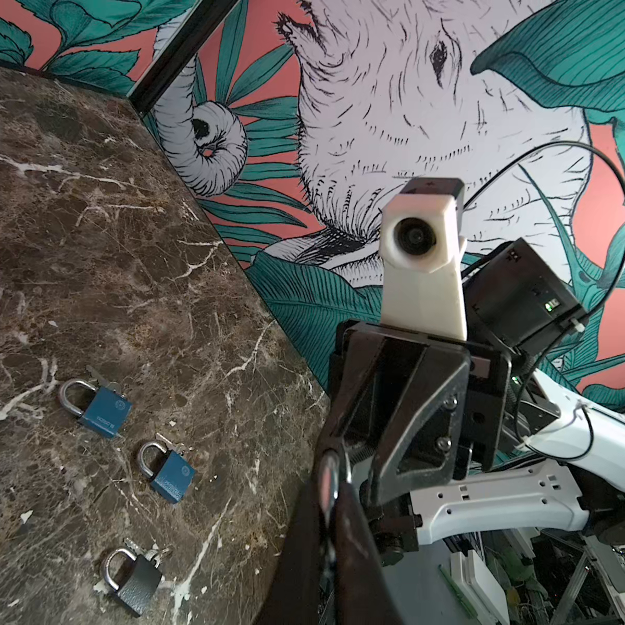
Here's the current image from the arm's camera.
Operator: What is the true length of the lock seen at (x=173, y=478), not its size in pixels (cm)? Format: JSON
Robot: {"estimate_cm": 6.2}
